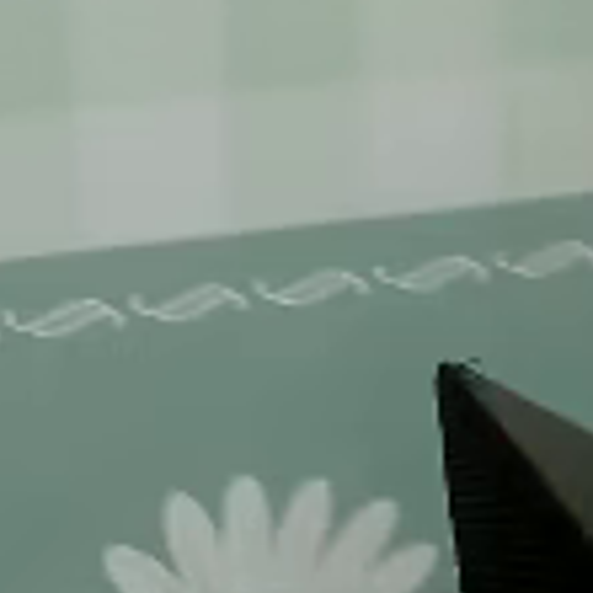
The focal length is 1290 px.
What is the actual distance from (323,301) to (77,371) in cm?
7.1

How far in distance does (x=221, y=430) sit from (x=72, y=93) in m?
0.103

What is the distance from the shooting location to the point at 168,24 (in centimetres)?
33.6

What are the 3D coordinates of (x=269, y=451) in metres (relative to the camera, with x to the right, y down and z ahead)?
(-0.008, 0.044, 0.366)

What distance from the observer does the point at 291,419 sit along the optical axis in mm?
366

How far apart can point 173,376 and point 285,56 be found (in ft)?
0.306

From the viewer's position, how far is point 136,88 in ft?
1.109

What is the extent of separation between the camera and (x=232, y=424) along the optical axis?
363mm

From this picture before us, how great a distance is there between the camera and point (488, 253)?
1.216ft

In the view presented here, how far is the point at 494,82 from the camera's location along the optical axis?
0.359m

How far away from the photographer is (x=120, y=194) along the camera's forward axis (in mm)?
343

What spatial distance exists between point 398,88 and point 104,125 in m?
0.082

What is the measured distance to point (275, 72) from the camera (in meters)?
0.345

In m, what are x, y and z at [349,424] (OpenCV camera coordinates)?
(0.015, 0.036, 0.370)

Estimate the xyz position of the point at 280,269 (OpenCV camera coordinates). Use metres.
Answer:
(-0.004, -0.007, 0.358)

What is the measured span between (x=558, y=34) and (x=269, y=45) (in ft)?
0.269

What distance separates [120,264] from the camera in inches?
13.66

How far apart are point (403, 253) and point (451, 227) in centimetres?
1.6
